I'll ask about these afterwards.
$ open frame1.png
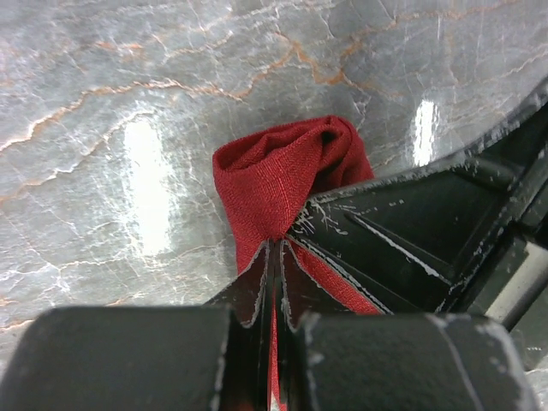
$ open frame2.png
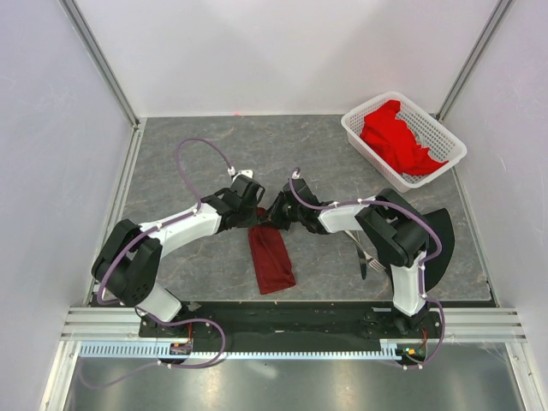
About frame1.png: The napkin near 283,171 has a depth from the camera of 5.5 inches.
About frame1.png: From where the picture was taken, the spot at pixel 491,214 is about 4.3 inches away.
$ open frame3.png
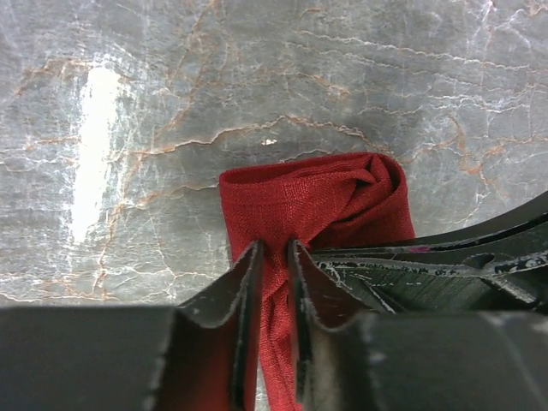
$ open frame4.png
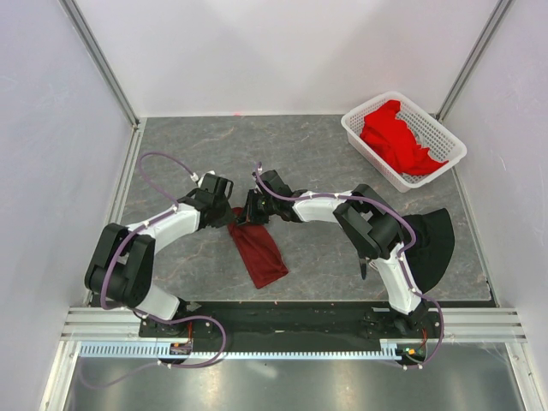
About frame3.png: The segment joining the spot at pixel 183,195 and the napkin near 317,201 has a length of 2.3 inches.
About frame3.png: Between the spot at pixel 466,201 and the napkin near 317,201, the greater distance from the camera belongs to the spot at pixel 466,201.
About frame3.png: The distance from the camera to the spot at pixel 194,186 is 5.9 inches.
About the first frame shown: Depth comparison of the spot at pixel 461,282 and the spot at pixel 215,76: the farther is the spot at pixel 215,76.
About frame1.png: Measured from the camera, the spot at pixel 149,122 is 6.4 inches away.
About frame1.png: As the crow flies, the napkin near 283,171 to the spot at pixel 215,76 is 2.5 inches.
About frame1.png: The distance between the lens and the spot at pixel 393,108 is 7.1 inches.
